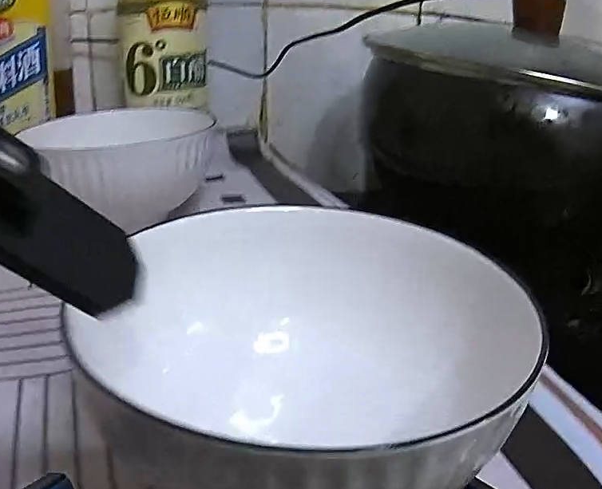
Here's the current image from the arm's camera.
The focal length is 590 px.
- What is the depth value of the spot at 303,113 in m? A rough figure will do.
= 0.55
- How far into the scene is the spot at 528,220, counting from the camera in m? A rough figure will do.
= 0.34
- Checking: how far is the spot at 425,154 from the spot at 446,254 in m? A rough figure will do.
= 0.21
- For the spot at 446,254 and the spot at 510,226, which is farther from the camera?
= spot at 510,226
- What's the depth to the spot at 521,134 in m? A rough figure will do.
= 0.32
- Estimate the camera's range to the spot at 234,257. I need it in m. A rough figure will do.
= 0.18
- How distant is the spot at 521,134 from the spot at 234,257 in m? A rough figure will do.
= 0.21
